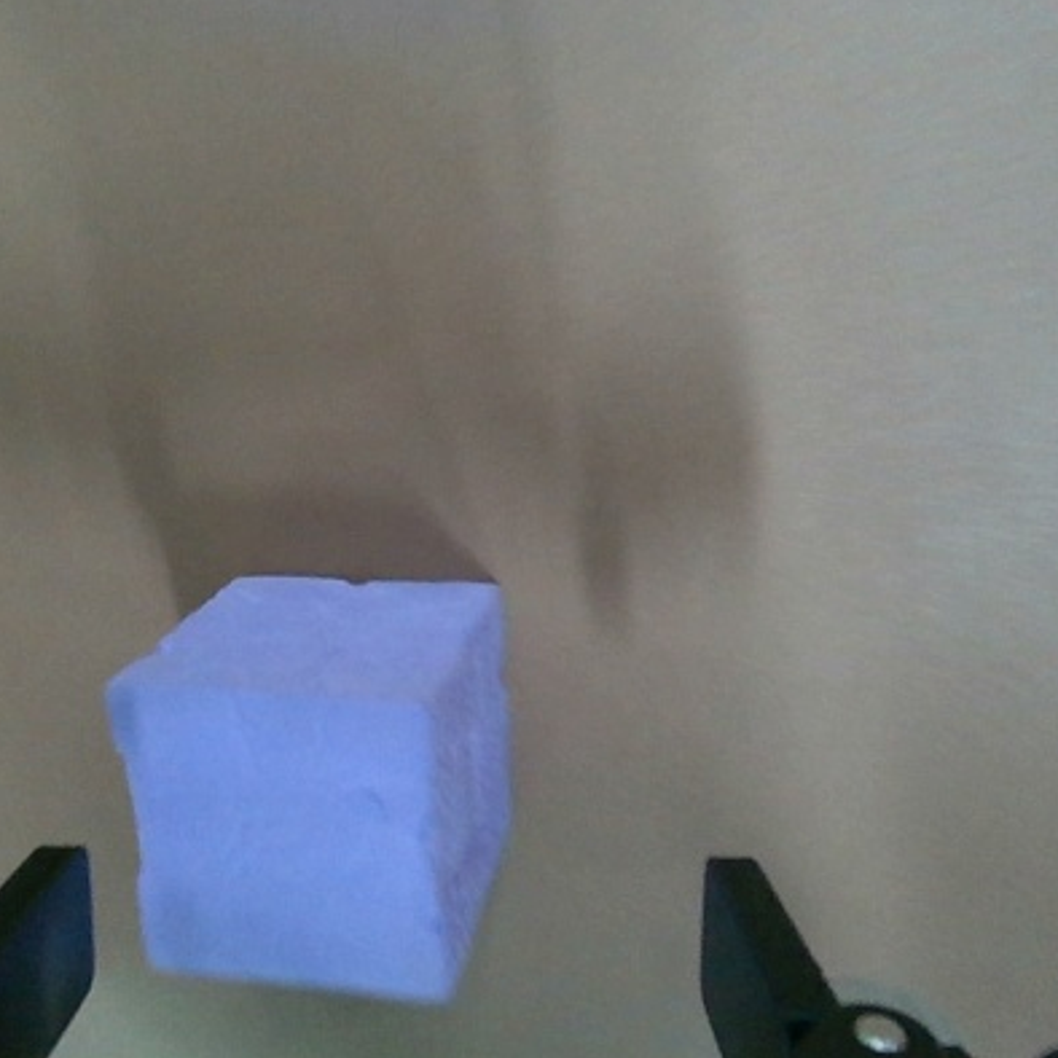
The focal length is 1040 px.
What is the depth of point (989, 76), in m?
0.17
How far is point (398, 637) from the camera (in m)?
0.19
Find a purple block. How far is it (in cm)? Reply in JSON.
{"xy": [315, 731], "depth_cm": 17.3}
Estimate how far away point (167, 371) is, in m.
0.22
